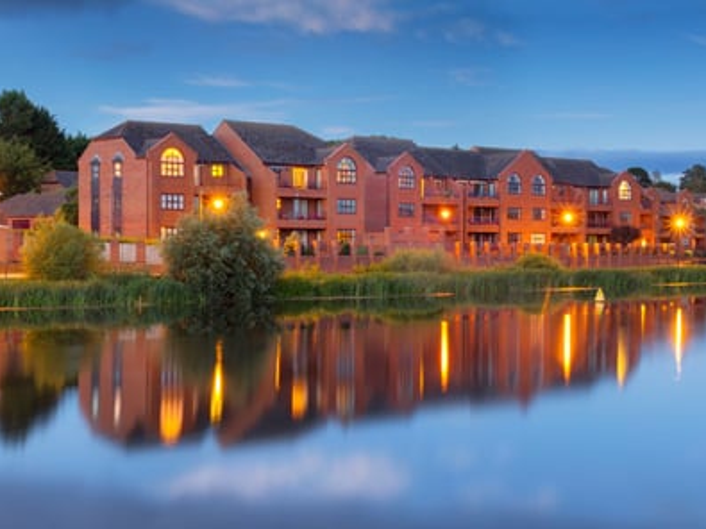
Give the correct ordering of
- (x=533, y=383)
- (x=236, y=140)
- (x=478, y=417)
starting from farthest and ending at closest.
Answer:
(x=236, y=140) → (x=533, y=383) → (x=478, y=417)

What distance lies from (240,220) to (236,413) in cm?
2901

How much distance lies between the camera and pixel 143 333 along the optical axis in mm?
39552

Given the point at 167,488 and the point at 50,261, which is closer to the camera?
the point at 167,488

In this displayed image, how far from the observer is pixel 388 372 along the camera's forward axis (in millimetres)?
30988

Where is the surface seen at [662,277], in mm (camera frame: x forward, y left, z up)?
(77003, -19629, -852)

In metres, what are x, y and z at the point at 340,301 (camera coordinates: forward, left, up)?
(56.65, 0.60, -1.74)

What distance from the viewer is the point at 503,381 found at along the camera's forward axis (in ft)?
97.6

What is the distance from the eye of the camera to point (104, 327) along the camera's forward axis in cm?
4134

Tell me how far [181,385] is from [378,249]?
143 feet

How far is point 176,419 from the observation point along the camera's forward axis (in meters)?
23.3

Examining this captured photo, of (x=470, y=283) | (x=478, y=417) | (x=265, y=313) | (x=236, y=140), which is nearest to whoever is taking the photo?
(x=478, y=417)

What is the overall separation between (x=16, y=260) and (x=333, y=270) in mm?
18545

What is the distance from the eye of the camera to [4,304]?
46.6 meters

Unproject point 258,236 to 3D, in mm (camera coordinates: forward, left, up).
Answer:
(53285, 4247, 1243)

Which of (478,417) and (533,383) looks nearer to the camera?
(478,417)

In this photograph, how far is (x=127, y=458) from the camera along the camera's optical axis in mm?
19777

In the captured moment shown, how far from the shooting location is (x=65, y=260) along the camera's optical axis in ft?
164

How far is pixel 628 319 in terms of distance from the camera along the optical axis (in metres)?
50.0

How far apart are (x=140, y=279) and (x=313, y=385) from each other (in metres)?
24.6

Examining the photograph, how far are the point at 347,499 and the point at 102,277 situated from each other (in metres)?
35.6

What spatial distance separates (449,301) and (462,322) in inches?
506

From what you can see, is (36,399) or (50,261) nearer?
(36,399)
